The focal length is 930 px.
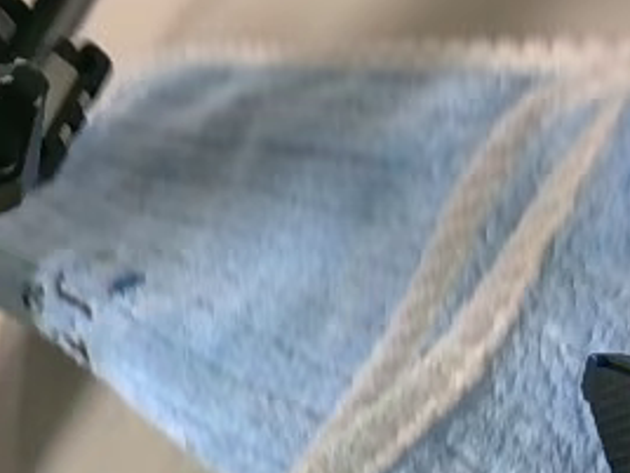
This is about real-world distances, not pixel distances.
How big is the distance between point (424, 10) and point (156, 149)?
9.1 centimetres

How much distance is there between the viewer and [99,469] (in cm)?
23.0

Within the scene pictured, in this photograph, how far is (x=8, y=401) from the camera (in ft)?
0.902

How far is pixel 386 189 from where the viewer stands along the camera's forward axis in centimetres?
20.9

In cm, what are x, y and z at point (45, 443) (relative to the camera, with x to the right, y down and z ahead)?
(-7.5, 5.8, 25.2)

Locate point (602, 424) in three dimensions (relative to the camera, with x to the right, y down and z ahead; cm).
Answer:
(3.0, 2.0, 10.4)

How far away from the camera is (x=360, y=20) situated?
252 mm

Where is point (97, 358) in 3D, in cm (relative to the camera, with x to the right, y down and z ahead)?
(-5.9, 3.3, 24.7)

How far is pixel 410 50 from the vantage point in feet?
0.760

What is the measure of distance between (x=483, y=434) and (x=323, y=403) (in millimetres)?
43

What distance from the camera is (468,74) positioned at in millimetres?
214

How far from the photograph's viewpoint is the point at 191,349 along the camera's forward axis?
22.0 cm

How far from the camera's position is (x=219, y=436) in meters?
0.202

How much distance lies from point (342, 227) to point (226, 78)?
0.281 feet

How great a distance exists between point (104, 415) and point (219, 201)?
0.064 m

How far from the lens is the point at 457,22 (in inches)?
8.97
